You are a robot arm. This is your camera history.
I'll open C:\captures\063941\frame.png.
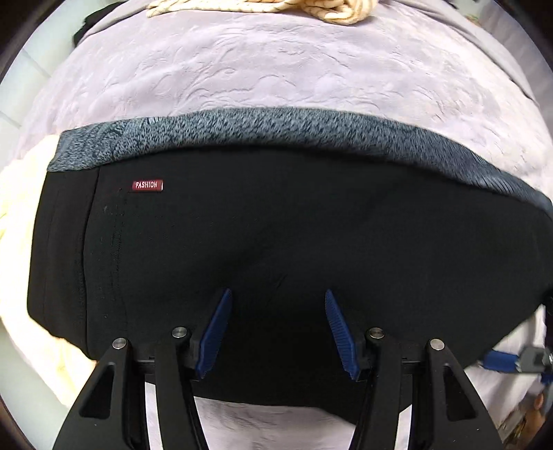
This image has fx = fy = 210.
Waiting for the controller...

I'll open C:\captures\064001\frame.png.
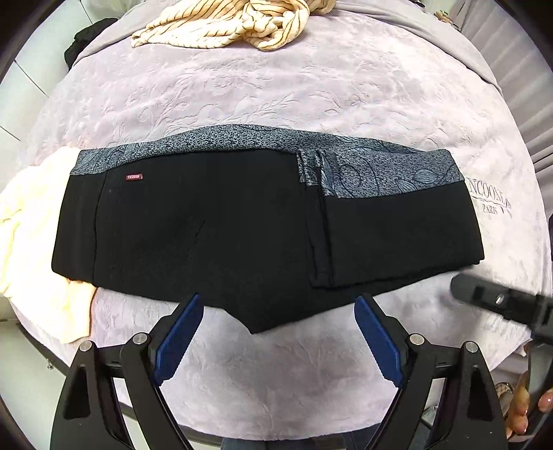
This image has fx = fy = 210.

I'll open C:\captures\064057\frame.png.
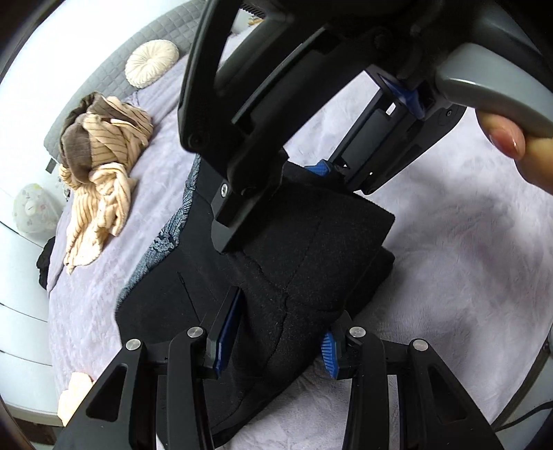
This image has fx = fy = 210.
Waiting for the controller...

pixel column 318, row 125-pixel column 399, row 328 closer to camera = pixel column 399, row 328
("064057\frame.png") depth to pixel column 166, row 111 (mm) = 493
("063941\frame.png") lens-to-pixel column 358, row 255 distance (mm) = 120
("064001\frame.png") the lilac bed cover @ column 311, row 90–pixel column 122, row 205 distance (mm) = 293
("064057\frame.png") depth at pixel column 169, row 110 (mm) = 483
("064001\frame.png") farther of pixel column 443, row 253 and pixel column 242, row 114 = pixel column 242, row 114
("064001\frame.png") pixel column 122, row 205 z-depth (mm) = 209
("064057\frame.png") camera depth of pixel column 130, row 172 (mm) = 412
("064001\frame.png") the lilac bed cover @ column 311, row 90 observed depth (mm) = 250
